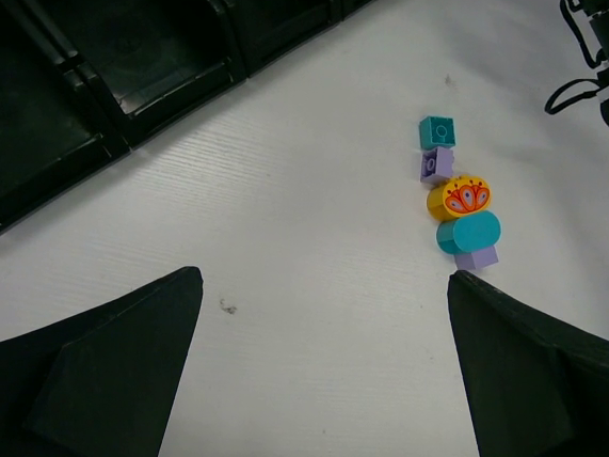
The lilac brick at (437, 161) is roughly 35 mm across.
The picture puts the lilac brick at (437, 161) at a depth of 432 mm.
